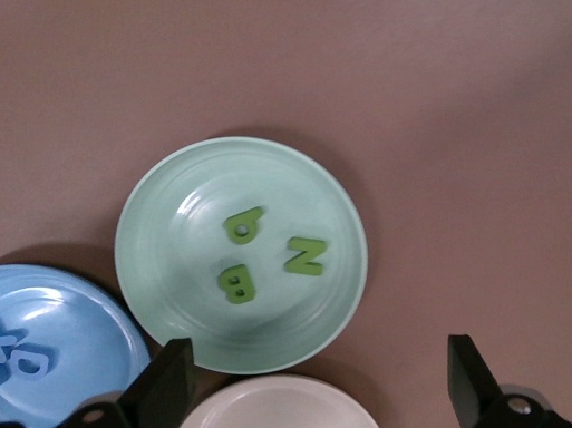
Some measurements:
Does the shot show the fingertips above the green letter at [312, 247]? no
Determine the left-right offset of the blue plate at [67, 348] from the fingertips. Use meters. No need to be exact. left: 0.23 m
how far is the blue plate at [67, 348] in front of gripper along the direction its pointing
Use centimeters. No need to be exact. 20 cm
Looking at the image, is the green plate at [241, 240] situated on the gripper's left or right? left
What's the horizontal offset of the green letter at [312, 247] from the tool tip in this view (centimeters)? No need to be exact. left: 2 cm
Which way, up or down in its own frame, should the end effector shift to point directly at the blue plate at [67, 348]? down
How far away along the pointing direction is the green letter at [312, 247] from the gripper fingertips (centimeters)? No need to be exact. 19 cm
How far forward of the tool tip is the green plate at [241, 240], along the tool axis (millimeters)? 190 mm
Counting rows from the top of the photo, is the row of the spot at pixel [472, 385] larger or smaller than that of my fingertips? larger
